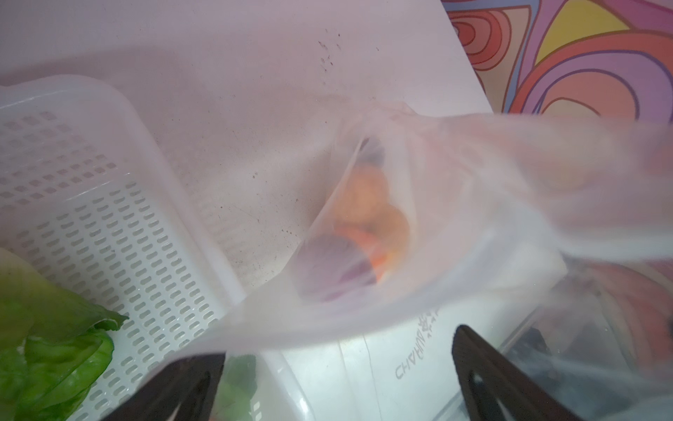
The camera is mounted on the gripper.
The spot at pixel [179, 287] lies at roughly 26.3 centimeters from the camera.
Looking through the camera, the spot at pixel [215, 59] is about 32.2 centimeters away.
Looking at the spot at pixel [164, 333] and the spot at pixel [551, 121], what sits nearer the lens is the spot at pixel [164, 333].
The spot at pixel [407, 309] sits 35.1 centimeters from the camera.
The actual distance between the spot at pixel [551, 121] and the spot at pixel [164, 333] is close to 69.6 centimeters.
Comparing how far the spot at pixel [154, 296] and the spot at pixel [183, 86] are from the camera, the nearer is the spot at pixel [154, 296].
